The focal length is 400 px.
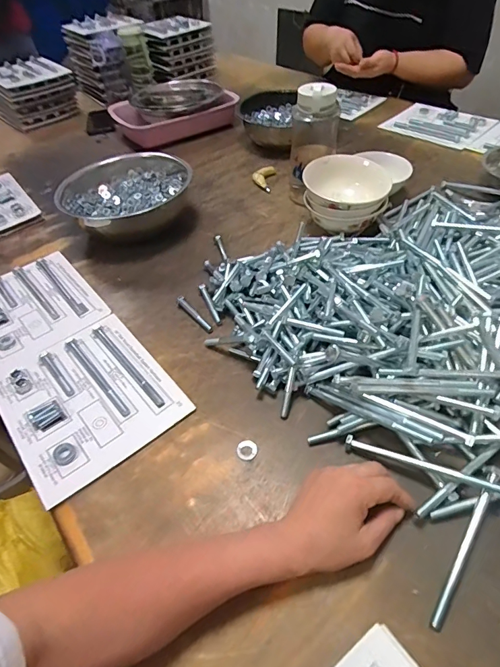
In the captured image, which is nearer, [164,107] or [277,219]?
[277,219]

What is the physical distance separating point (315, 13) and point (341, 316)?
1395 mm

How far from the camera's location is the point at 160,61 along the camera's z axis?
57.01 inches

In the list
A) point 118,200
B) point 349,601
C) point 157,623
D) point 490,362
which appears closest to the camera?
point 157,623

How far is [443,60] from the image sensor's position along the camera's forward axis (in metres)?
1.16

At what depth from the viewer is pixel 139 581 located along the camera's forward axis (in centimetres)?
30.7

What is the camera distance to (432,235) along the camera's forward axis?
2.167 ft

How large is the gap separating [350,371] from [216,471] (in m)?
0.20

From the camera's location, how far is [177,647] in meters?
0.34

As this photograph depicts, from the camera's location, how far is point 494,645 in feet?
1.09

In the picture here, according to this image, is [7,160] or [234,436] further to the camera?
[7,160]

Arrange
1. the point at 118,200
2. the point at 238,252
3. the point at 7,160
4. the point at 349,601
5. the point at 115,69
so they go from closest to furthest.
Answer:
the point at 349,601 < the point at 238,252 < the point at 118,200 < the point at 7,160 < the point at 115,69

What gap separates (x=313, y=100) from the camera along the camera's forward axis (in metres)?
0.66

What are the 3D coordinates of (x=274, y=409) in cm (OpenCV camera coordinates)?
(3.0, 9.5, 49.5)

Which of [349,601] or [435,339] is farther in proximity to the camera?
[435,339]

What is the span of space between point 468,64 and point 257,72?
2.464ft

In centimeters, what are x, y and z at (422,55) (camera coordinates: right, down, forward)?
(50.4, -81.0, 116.4)

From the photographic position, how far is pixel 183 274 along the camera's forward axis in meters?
0.69

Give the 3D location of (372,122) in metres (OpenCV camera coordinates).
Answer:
(0.340, -0.585, 1.109)

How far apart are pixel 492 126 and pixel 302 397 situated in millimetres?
974

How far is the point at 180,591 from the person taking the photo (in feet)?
1.02

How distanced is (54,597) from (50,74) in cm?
151.9

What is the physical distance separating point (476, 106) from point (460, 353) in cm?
206.2
